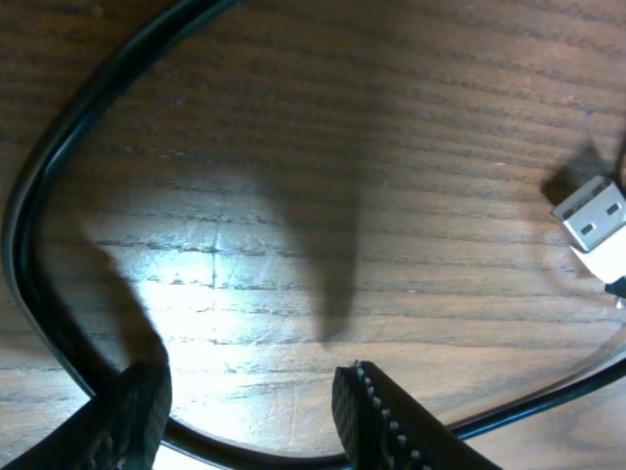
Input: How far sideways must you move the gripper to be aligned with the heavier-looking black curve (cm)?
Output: 1.9 to the left
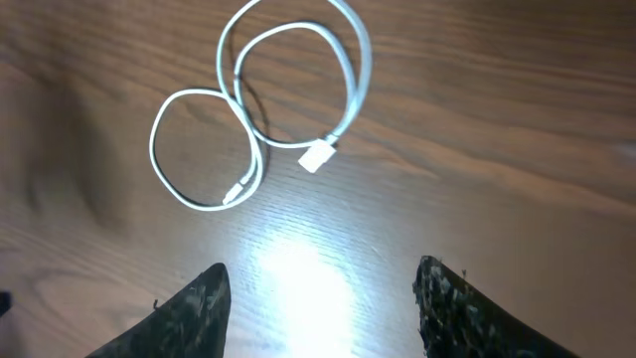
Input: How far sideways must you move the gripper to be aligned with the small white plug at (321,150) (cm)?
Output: 0.4 to the right
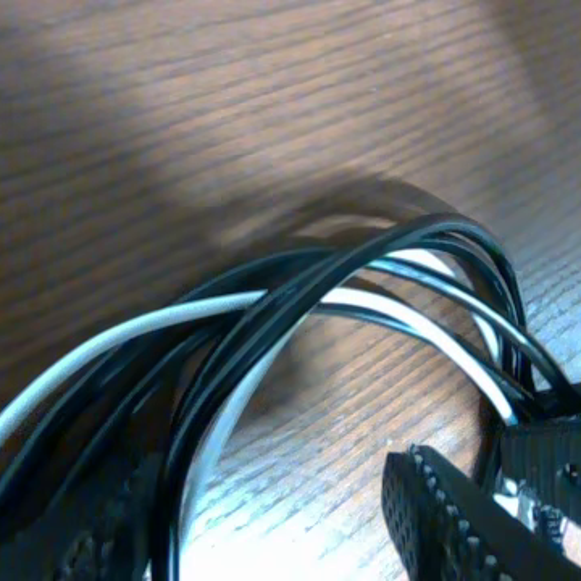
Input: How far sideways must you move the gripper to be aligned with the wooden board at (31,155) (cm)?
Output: 4.0 to the left
